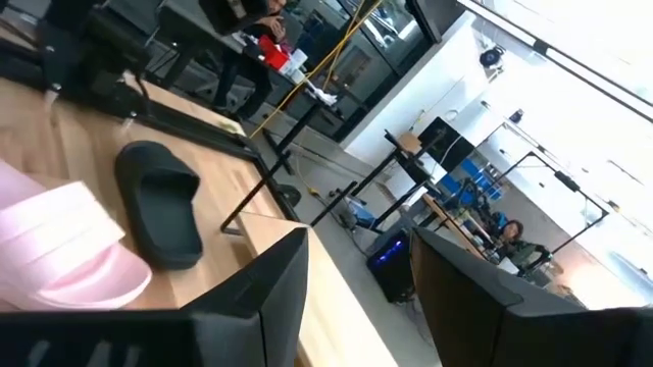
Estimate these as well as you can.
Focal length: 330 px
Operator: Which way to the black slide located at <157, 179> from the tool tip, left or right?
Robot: Left.
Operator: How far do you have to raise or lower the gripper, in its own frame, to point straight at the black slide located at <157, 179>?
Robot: Down by 9.8cm.
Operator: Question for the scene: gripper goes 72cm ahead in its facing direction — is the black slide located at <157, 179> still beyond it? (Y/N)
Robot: N.
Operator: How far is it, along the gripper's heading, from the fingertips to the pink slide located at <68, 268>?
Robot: 13.9cm.
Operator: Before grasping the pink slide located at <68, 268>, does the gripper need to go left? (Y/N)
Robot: Y.
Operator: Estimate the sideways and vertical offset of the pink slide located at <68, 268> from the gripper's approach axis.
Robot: Left by 23.5cm, then down by 10.9cm.
